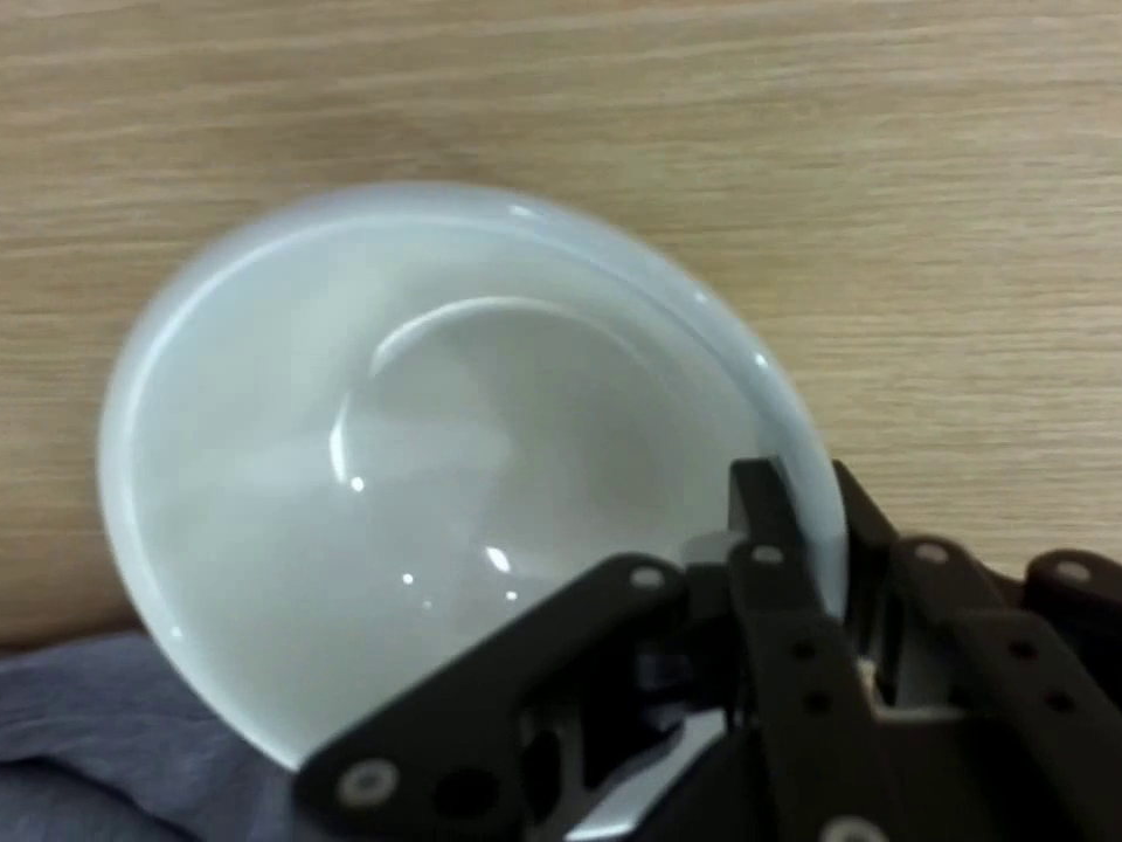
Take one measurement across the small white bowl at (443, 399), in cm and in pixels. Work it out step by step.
Real size ≈ 12.4 cm
Edge pixels: (111, 539), (766, 348)
Size in pixels = √((766 - 111)² + (539 - 348)²) = 682 px
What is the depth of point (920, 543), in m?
0.13
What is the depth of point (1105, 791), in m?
0.07
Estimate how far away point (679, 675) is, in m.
0.12
